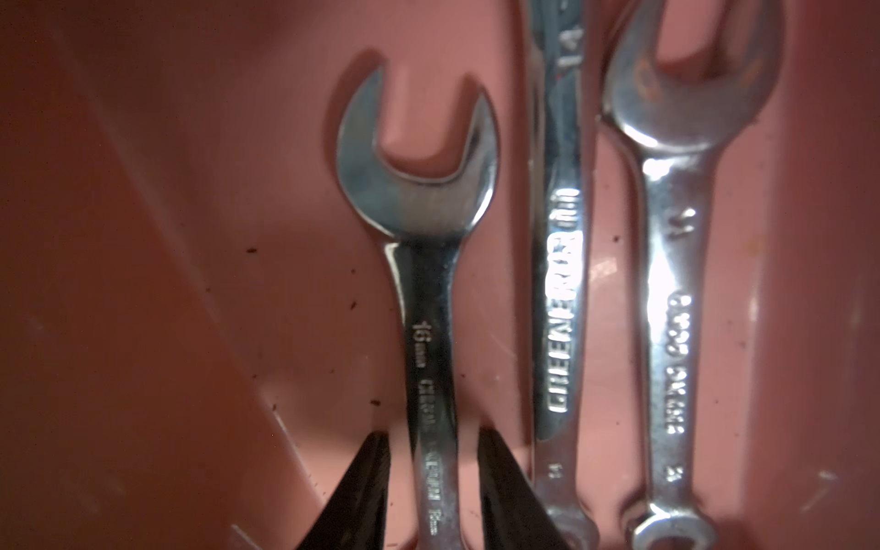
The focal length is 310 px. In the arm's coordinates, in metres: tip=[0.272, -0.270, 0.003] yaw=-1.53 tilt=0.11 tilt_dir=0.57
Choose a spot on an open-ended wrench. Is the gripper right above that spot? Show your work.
Open-ended wrench: pixel (676, 123)
Spot straight below the gripper: (436, 444)
Error right in the image ≈ 0.044 m
Error up in the image ≈ 0.084 m
Image right, in the arm's axes = (cos(yaw), sin(yaw)) = (cos(-1.53), sin(-1.53)) = (0.041, -0.999)
Image up, in the arm's axes = (-sin(yaw), cos(yaw)) = (0.999, 0.041)
Move = error right * image right + error up * image up = 0.044 * (0.041, -0.999) + 0.084 * (0.999, 0.041) = (0.086, -0.041) m
Goal = tip + move = (0.272, -0.270) + (0.086, -0.041) = (0.358, -0.311) m
Distance to move = sqrt(0.086^2 + (-0.041)^2) = 0.095 m
Lined up (within 0.02 m)? 0.095 >= 0.02, so no
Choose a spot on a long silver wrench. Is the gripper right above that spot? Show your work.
Long silver wrench: pixel (563, 31)
Spot straight below the gripper: (436, 444)
Error right in the image ≈ 0.023 m
Error up in the image ≈ 0.097 m
Image right, in the arm's axes = (cos(yaw), sin(yaw)) = (cos(-1.53), sin(-1.53)) = (0.041, -0.999)
Image up, in the arm's axes = (-sin(yaw), cos(yaw)) = (0.999, 0.041)
Move = error right * image right + error up * image up = 0.023 * (0.041, -0.999) + 0.097 * (0.999, 0.041) = (0.098, -0.019) m
Goal = tip + move = (0.272, -0.270) + (0.098, -0.019) = (0.370, -0.289) m
Distance to move = sqrt(0.098^2 + (-0.019)^2) = 0.100 m
Lined up (within 0.02 m)? 0.100 >= 0.02, so no
